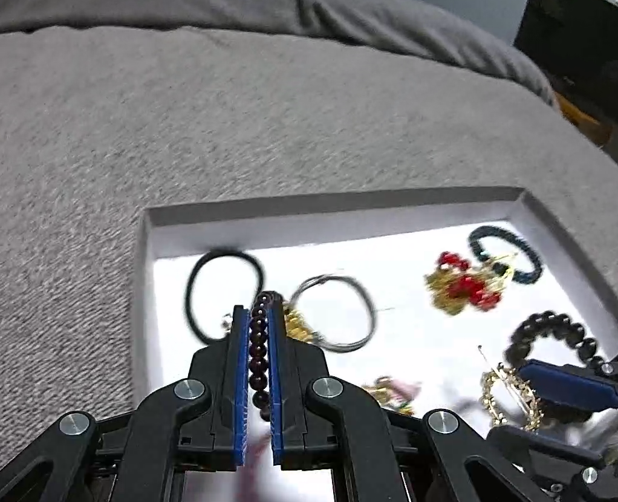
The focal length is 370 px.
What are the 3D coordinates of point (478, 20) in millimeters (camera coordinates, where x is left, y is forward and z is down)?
(-958, 1577, -1195)

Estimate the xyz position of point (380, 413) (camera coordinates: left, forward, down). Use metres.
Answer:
(-0.016, 0.074, 0.035)

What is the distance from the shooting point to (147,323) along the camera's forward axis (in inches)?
5.58

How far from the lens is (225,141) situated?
0.284 metres

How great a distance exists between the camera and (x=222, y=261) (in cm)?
20.2

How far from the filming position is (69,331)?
14.6cm

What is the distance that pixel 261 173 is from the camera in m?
0.266

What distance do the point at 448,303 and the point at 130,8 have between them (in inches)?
23.49

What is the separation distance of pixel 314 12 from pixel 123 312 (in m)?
0.597

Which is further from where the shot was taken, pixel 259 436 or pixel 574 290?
pixel 574 290

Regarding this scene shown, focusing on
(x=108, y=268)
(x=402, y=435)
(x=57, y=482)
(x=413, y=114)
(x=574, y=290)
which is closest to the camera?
(x=57, y=482)

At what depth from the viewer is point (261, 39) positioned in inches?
20.03

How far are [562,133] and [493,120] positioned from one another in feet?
0.792

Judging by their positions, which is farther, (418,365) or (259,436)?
(418,365)

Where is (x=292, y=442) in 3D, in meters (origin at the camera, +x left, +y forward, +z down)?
(0.002, 0.068, 0.038)

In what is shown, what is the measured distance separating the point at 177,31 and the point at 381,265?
49.2cm

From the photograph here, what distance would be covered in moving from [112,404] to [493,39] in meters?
0.989

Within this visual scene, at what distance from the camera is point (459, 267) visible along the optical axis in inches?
9.21

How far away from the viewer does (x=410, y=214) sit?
0.243m

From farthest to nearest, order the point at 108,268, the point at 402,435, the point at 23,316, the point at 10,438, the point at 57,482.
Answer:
1. the point at 108,268
2. the point at 23,316
3. the point at 10,438
4. the point at 402,435
5. the point at 57,482

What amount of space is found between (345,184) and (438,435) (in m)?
0.229

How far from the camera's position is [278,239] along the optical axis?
0.705ft
